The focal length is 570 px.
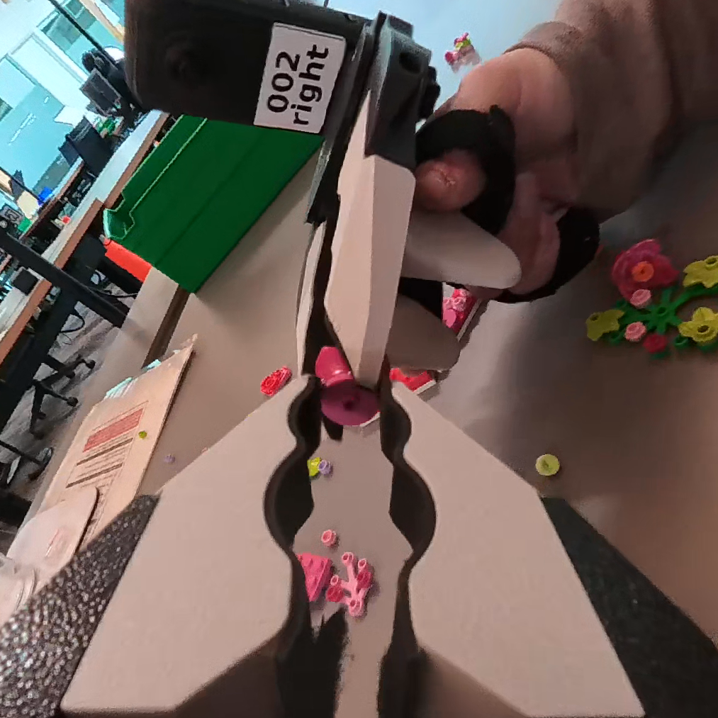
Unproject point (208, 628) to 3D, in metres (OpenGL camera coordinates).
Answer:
(-0.019, -0.035, -0.068)

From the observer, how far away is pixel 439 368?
20.4cm

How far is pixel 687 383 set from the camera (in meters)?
0.200

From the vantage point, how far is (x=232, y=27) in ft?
0.747

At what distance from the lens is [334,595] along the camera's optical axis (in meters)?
0.232

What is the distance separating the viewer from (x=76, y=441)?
0.633 m

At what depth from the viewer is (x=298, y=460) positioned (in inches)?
4.00

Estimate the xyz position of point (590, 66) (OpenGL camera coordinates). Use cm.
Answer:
(8.2, 10.0, -22.4)

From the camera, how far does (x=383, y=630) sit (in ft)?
0.703

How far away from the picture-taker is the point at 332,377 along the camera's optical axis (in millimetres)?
148

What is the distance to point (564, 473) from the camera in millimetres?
208
